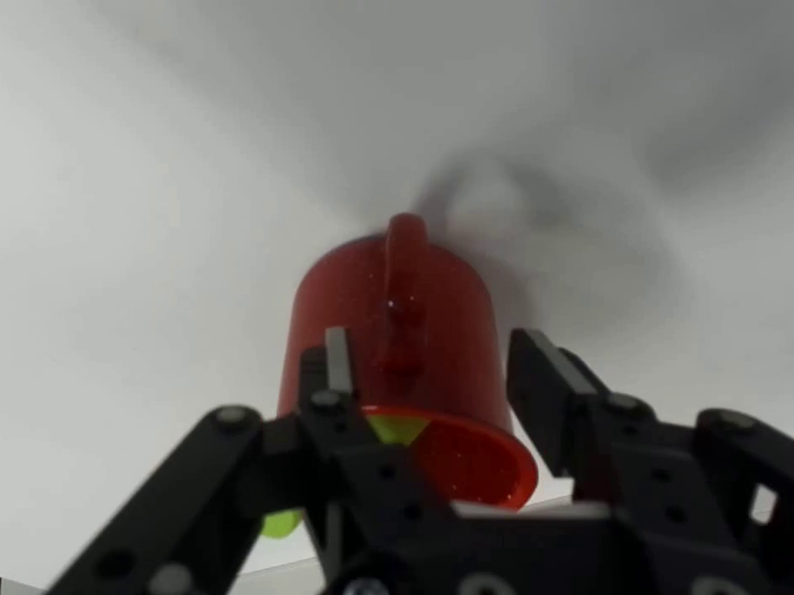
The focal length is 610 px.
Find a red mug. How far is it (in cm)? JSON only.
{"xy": [389, 287], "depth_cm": 18.9}
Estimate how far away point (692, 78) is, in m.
0.186
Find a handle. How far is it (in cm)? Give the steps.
Pixel: (400, 358)
Endpoints: (383, 292), (426, 294)
Apparent span = √((426 - 383)² + (294 - 292)²) = 43 px
Physical span ≈ 1.3 cm
Distance = focal length · physical span / apparent span = 610 · 1.3 / 43 = 18.4 cm
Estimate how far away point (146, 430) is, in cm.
36.6
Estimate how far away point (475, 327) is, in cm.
21.4
